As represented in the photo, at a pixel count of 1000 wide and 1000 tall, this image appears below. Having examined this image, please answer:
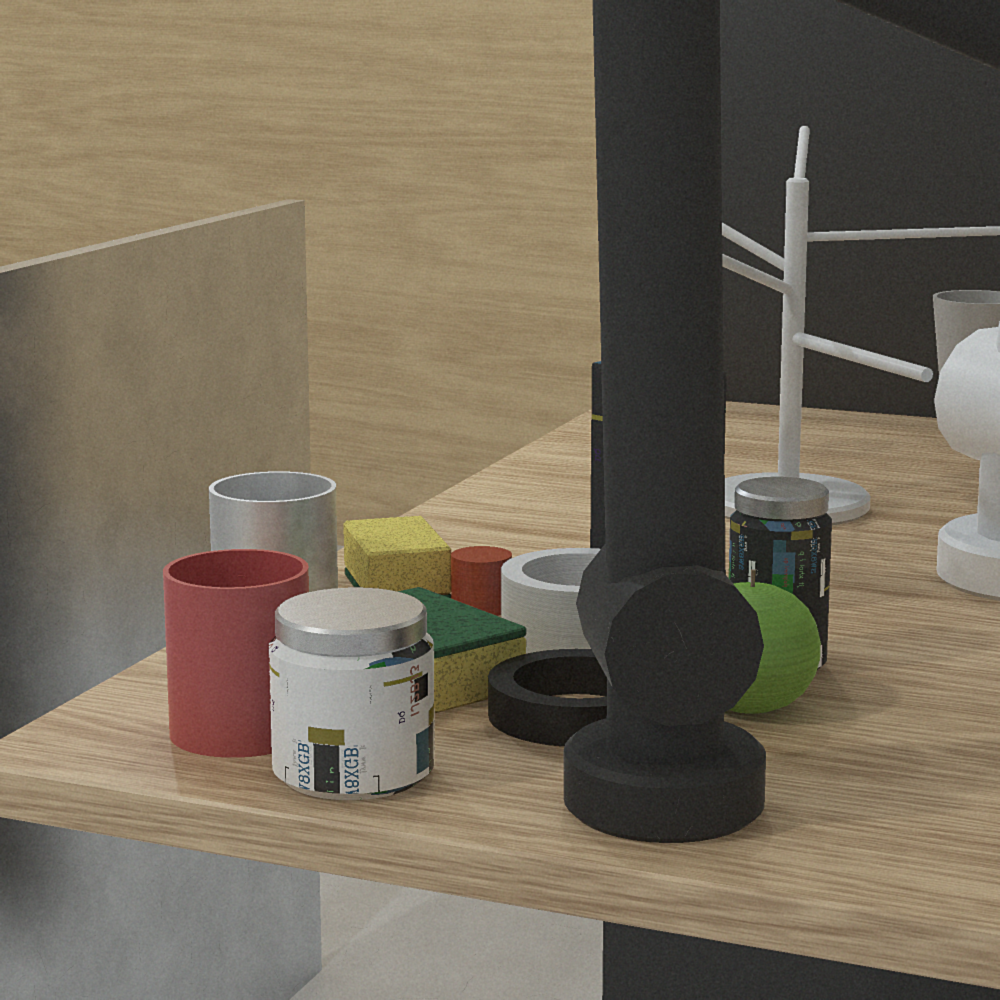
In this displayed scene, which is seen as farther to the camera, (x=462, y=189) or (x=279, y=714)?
(x=462, y=189)

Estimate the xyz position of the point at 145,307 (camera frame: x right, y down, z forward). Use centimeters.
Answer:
(-32.6, -17.7, 207.0)

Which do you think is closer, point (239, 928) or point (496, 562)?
point (496, 562)

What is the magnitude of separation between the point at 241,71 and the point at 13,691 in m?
2.473

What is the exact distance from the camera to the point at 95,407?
2007 millimetres

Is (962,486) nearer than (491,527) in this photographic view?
No

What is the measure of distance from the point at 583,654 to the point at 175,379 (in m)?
0.880

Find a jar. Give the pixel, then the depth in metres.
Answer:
(352, 693), 1.173 metres

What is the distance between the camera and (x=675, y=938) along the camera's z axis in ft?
7.720

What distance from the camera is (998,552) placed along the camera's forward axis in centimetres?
153.7

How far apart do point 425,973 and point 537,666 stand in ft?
4.219

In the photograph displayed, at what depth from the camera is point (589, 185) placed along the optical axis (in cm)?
384.9

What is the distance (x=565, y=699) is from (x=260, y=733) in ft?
0.568

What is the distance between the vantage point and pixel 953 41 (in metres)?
1.106

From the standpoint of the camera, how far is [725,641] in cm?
112.0

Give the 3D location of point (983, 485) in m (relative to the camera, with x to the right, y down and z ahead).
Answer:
(0.338, -0.010, 1.570)

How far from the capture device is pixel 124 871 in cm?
213.0

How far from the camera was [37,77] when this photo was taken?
448.6cm

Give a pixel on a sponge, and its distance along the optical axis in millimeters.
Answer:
(396, 555), 1522 millimeters
